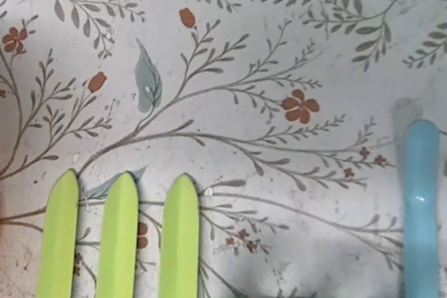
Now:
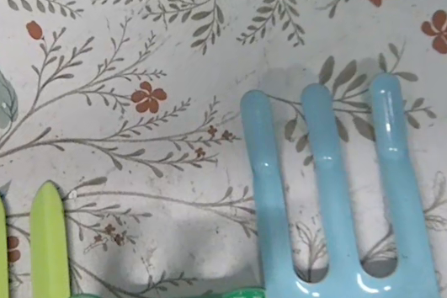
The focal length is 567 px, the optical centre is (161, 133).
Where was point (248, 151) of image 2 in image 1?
[402, 180]
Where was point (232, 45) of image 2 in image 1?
[397, 67]
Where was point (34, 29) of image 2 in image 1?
[186, 17]
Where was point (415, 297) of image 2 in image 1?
out of view
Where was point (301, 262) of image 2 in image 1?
out of view
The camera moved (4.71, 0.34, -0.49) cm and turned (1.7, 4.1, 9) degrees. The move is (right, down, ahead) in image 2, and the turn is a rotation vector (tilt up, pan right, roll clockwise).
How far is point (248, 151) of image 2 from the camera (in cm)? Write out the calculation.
Match in image 1: (402, 180)
Lens distortion: small
Corrected for the turn = (402, 180) rotated by (-1.7, -4.1, -9) degrees = (361, 161)
Disparity in x = 361 - 248 = 113 px
Pixels from centre = 361 - 161 = 200 px
Depth = (focal length * move right - pixels from centre * move ahead) / disparity = (567 * 4.71 - 200 * (-0.49)) / 113 = (2670.57 - (-98)) / 113 = 2768.57 / 113 = 24.5 cm
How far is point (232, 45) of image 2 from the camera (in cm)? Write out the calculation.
Match in image 1: (397, 67)
Lens distortion: small, but non-square pixels can throw off triangulation
Estimated depth ~ 25.8 cm
